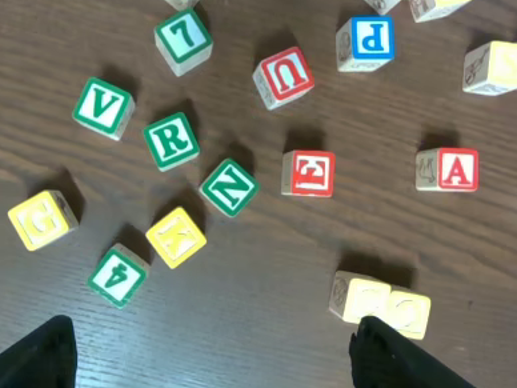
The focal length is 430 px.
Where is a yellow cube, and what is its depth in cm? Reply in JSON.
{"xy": [408, 315], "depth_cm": 29.7}
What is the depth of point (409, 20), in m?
0.333
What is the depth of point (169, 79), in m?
0.318
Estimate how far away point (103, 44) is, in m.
0.315
